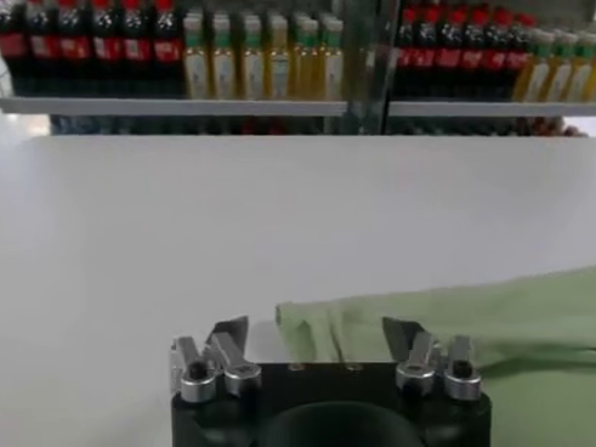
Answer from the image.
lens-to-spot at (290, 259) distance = 381mm
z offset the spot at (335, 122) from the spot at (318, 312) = 910mm
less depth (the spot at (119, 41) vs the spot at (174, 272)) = The spot at (174, 272)
